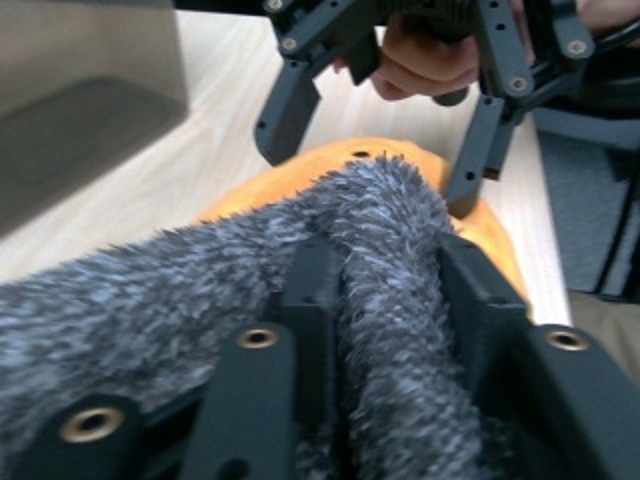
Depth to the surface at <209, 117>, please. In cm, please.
33.7
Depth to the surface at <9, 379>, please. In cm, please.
7.1
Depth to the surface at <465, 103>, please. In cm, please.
34.0
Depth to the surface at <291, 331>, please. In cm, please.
6.8
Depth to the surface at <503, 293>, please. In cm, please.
7.0
